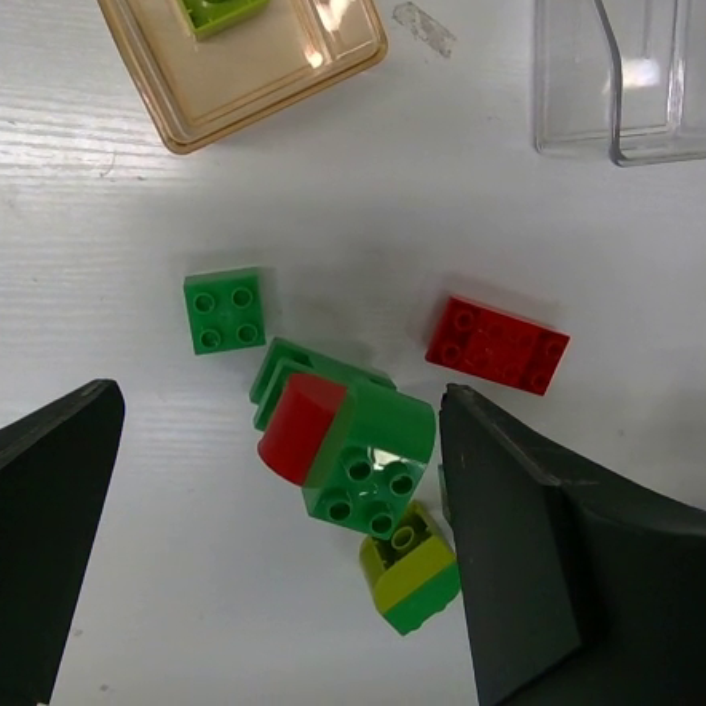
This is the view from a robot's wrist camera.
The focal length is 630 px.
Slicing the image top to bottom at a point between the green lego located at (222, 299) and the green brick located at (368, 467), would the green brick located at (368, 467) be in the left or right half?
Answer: Right
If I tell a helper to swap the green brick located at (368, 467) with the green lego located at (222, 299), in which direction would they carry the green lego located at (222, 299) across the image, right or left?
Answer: Right
